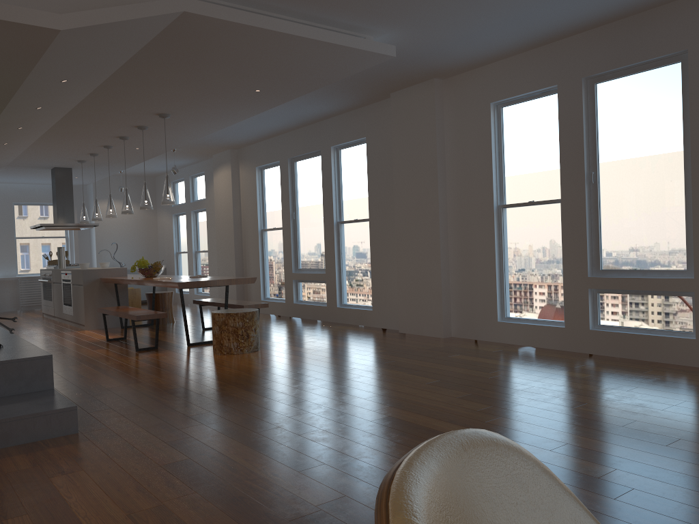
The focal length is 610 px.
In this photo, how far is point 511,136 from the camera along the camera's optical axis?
583cm

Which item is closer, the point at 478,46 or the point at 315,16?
the point at 315,16

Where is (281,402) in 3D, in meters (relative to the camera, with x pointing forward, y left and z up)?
(3.88, 0.43, -0.90)

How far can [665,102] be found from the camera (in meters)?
4.63

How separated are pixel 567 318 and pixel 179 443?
11.7 feet

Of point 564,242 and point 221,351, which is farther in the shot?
point 221,351

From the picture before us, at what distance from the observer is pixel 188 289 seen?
40.2ft

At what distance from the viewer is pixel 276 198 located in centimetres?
938

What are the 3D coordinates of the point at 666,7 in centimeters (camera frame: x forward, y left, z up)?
(452, -237, 190)

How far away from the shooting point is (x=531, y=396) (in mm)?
3805

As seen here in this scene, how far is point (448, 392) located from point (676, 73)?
2967 millimetres

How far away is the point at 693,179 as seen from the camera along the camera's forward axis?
14.5 ft

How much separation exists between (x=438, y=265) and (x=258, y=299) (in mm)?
4216

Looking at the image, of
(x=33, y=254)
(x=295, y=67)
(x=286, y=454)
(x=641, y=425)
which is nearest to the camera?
(x=286, y=454)

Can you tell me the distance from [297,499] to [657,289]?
353cm

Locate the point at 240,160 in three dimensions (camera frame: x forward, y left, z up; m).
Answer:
(10.03, 1.80, 1.68)

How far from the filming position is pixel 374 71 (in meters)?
5.97

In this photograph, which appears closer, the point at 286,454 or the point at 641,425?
the point at 286,454

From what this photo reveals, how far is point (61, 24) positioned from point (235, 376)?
2.72 m

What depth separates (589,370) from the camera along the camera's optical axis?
450cm

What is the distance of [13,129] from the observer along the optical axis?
6377 mm

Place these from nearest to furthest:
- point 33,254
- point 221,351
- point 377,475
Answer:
point 377,475 → point 221,351 → point 33,254

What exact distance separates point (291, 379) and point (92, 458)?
1.85 m
